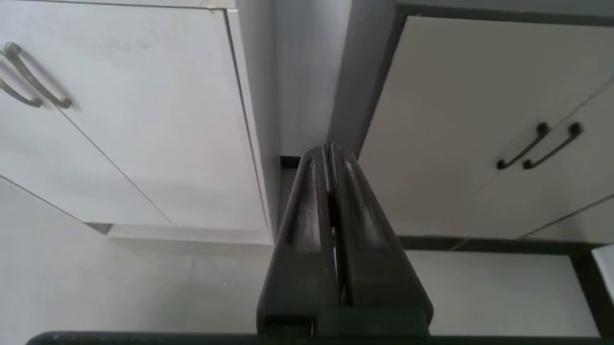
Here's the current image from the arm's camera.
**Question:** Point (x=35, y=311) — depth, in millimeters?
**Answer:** The camera is 938 mm from point (x=35, y=311).

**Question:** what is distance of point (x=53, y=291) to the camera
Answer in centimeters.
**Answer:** Somewhere near 96.5 cm.

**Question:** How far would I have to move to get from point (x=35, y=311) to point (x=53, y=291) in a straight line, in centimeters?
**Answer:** They're about 6.3 cm apart.

